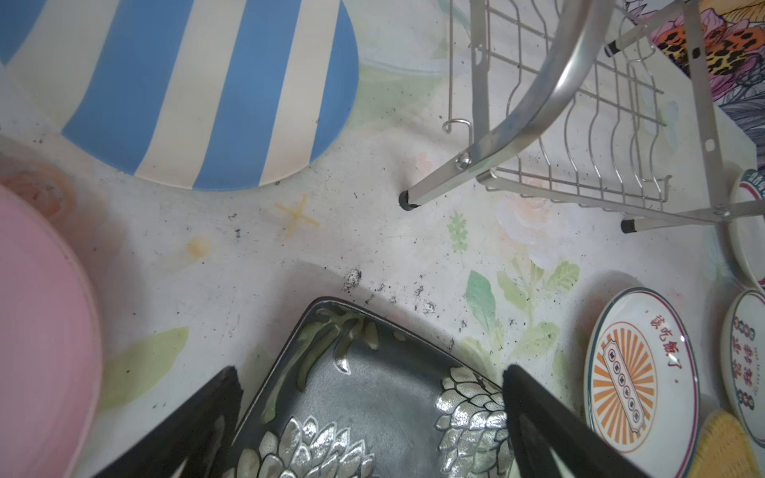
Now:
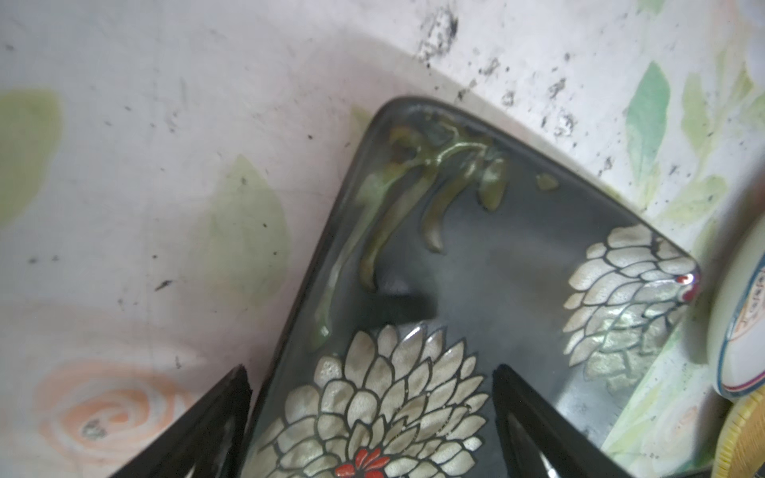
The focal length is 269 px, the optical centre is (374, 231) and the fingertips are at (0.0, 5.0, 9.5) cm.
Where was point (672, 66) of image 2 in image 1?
[485, 270]
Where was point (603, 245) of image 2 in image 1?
[451, 379]
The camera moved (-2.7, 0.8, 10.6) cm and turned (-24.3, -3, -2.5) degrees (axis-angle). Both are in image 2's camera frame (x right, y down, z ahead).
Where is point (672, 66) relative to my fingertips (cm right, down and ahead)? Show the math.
Same point in image 1: (485, 270)
Lens distortion: small
With the camera's turn undone = (485, 270) rotated by (24.3, 3, 2.5) degrees = (506, 159)
Shift in x = 506 - 672 = -166 px
Pixels from centre = 506 - 374 = 132 px
Depth = (focal length · move right - pixels from centre · move ahead) / shift = (269 · (-2.7) - 132 · 10.6) / (-166) = (-726.3 - 1399.2) / (-166) = -2125.5 / (-166) = 12.8 cm
Right of the camera ≈ 14.3 cm
Down from the camera ≈ -7.4 cm
From the fingertips = (right, down, depth) - fingertips = (14.3, -7.4, 12.8) - (0.0, 5.0, 9.5) = (14.3, -12.4, 3.3) cm
Between the fingers? no
